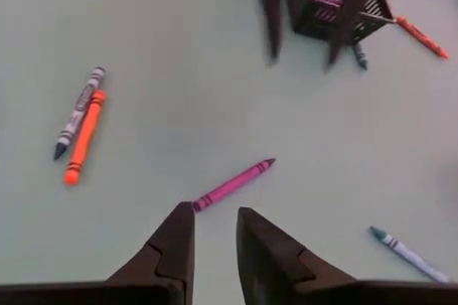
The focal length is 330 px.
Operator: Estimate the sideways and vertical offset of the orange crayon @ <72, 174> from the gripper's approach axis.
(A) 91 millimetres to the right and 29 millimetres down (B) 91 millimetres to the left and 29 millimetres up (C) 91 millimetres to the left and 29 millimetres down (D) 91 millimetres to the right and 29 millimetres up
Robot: (C) 91 millimetres to the left and 29 millimetres down
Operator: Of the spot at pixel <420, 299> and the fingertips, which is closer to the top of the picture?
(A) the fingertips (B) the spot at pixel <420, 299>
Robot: (A) the fingertips
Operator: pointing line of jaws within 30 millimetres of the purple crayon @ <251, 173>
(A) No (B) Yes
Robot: (A) No
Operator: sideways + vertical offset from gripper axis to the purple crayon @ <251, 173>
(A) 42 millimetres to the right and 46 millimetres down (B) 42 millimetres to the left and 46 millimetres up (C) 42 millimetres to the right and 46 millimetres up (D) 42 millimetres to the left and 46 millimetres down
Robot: (A) 42 millimetres to the right and 46 millimetres down
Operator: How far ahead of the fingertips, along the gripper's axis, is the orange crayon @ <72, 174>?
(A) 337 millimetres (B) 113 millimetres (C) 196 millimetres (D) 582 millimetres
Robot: (B) 113 millimetres
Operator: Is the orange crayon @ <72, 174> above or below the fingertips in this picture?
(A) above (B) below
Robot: (A) above
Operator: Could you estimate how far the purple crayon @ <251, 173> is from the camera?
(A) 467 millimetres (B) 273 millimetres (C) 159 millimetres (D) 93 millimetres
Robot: (B) 273 millimetres
